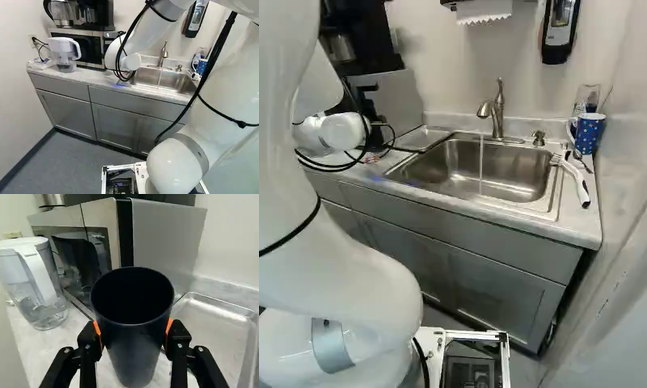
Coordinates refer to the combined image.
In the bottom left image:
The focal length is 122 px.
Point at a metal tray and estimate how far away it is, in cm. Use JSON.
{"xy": [214, 340], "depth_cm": 33.4}
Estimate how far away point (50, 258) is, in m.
0.321
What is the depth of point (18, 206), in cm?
51.0
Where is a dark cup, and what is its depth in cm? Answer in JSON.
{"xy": [135, 355], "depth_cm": 11.1}
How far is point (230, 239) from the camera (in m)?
0.411
